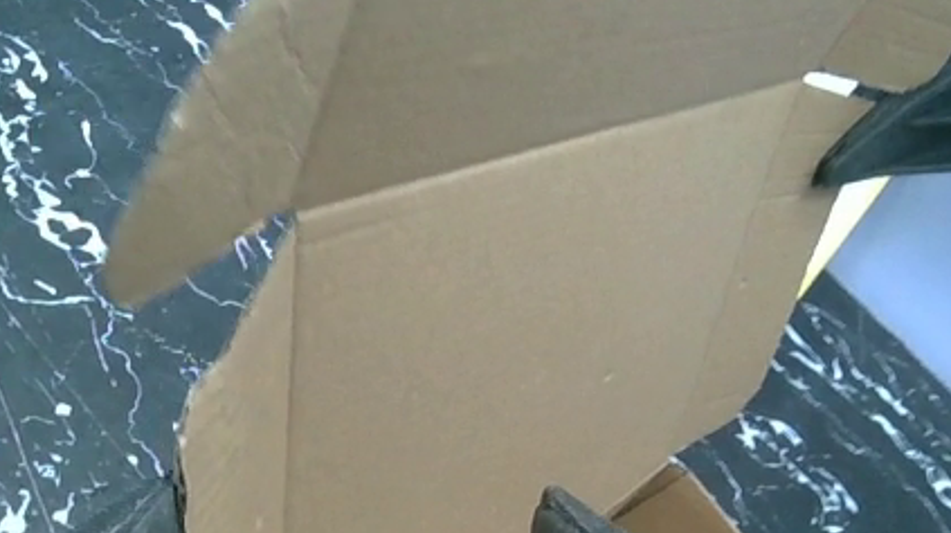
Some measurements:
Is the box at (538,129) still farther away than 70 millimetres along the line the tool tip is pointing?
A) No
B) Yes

B) Yes

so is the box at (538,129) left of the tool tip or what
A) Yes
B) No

B) No

